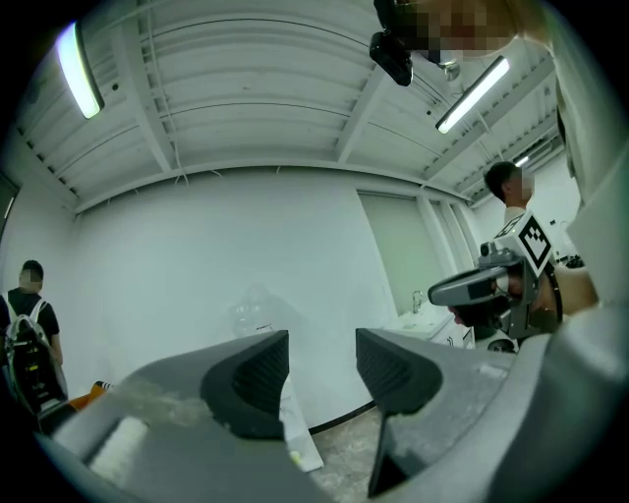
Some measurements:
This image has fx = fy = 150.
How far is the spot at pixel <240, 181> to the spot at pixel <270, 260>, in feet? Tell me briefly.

I'd say 3.0 feet.

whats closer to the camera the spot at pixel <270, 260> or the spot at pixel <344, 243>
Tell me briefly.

That would be the spot at pixel <270, 260>.

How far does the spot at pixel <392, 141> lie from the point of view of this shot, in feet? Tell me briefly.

That's 4.8 feet.

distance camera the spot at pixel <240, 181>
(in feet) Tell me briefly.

The depth is 4.4 feet.

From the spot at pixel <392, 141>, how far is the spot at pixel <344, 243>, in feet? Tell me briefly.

About 4.8 feet.

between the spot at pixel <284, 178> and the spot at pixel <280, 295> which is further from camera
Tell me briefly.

The spot at pixel <284, 178>, it's more distant.

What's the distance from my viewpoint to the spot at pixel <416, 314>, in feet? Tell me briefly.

That's 4.2 feet.

